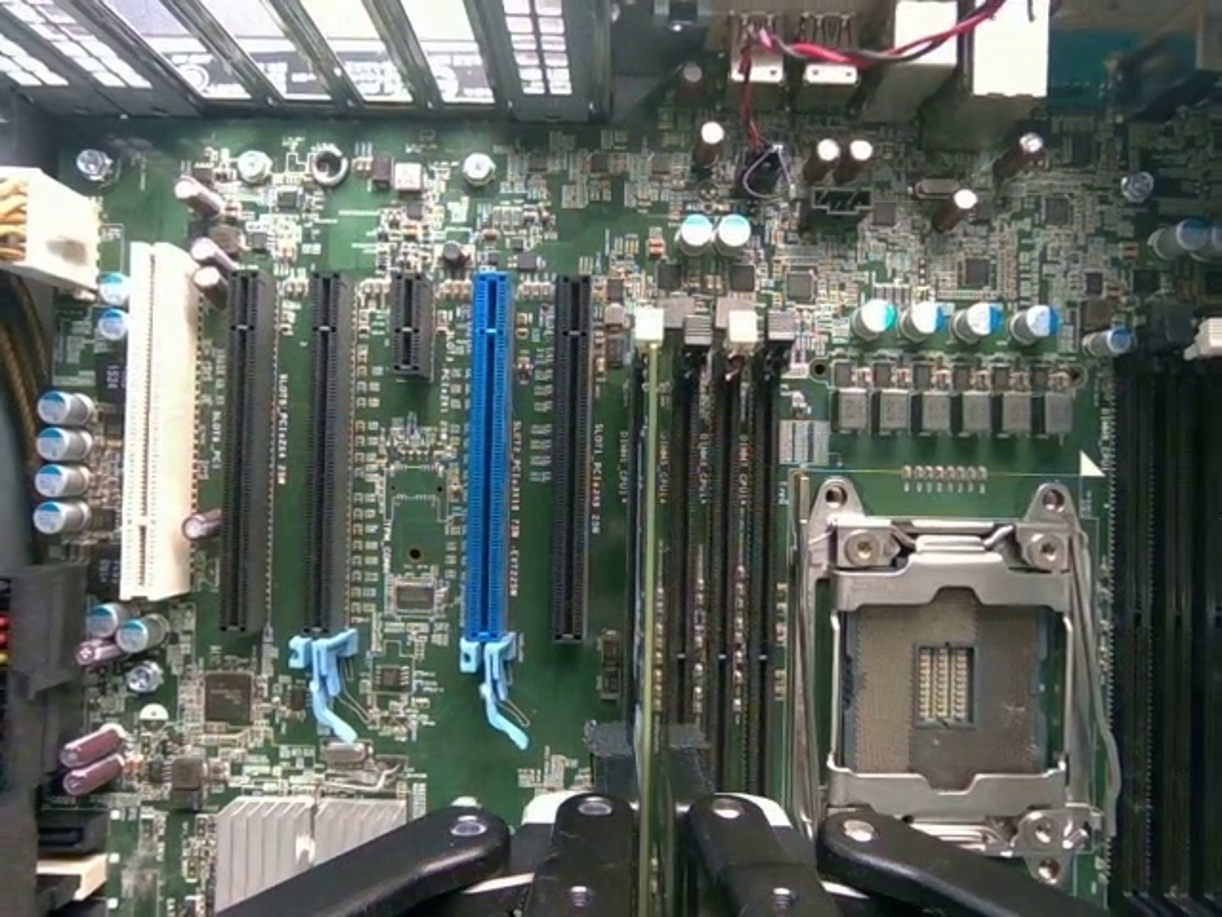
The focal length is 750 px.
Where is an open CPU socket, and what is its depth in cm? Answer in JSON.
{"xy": [949, 677], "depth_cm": 19.0}
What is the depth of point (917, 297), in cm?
19.4
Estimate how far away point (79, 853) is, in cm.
18.9
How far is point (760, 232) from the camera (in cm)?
19.4
